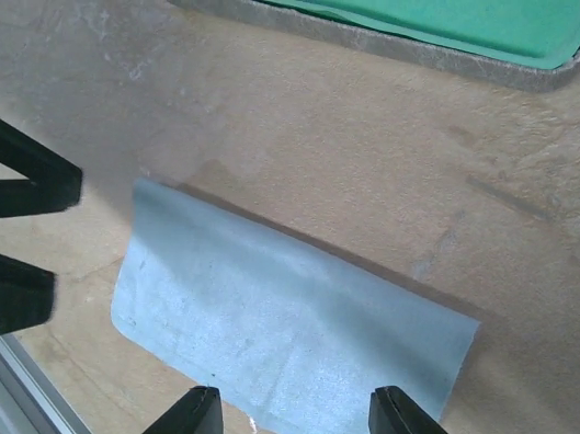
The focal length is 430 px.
- Find the distance between the light blue cloth and the camera. (in meters) Leave out the unit.
= 0.160
- the light blue cloth, width
(in meters) Leave out the unit.
= 0.067
